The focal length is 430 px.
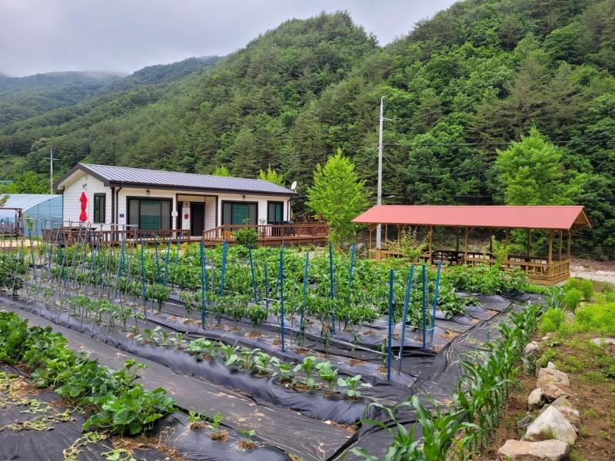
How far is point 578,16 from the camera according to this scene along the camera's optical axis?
30.7 metres

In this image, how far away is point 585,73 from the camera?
2558 centimetres

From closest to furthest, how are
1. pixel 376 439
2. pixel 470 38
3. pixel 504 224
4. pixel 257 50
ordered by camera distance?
pixel 376 439 → pixel 504 224 → pixel 470 38 → pixel 257 50

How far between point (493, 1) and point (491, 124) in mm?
20874

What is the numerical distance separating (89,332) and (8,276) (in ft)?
13.7

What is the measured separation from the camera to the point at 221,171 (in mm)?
33031

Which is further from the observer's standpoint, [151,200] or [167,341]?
[151,200]

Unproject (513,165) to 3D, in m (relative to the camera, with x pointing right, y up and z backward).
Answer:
(10.24, 3.23, -21.58)

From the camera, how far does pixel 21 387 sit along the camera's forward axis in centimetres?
411

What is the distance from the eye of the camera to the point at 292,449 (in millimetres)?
3361

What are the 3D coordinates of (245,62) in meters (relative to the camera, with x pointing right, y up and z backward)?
(-8.40, 22.80, -58.84)

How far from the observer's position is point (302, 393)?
4.16m

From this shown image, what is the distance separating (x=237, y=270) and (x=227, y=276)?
213 millimetres

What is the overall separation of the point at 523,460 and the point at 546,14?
39.5 meters

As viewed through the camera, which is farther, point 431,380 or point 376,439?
point 431,380

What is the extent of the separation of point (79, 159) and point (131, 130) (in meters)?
7.53

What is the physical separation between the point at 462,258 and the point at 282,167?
24448 millimetres

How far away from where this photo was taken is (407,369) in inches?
205

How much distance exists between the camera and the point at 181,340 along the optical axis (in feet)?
18.1

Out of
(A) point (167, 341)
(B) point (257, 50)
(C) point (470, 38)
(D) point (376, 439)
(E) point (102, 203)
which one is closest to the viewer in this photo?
(D) point (376, 439)

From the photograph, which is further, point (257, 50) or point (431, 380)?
point (257, 50)

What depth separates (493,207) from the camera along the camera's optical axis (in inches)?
628

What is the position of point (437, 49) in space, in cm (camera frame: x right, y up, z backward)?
(1070, 1496, -3581)
